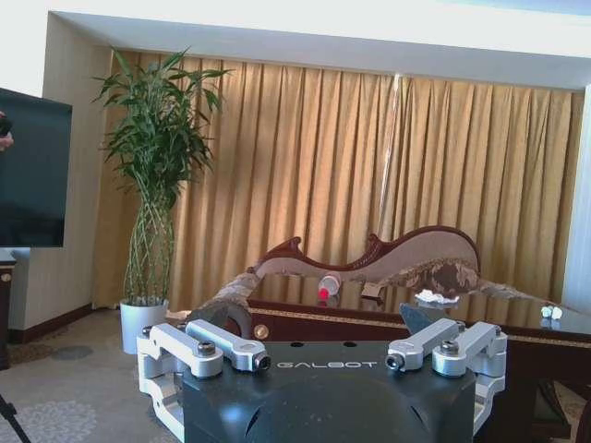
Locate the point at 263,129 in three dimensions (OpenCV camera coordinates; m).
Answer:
(-0.292, -0.856, 3.236)

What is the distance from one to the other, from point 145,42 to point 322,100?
1513mm

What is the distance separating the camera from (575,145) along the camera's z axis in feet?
10.373

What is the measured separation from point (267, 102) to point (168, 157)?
45.07 inches

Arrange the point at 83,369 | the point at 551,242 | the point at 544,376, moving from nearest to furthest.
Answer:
1. the point at 544,376
2. the point at 83,369
3. the point at 551,242

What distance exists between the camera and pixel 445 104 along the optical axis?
3.234 m

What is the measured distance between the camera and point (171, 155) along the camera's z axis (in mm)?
2496

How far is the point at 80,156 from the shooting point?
293.3 cm

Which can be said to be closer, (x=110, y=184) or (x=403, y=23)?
(x=403, y=23)

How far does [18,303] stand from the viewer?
249.7cm

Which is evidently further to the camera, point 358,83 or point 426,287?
point 358,83

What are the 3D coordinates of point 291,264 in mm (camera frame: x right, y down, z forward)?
(-38, 280, 2649)

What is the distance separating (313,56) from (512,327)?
2473mm

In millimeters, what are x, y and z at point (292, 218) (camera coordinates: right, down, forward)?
(-38, -68, 3260)

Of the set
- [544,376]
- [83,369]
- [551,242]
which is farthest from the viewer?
[551,242]

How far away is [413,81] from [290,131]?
3.874 ft

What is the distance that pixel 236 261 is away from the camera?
10.807 feet

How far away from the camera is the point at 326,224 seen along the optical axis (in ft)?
10.668

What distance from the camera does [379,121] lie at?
10.565 feet

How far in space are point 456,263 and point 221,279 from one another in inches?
77.61

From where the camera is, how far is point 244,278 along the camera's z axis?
8.034 feet

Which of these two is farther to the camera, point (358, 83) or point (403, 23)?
point (358, 83)

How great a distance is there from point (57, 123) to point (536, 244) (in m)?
3.920
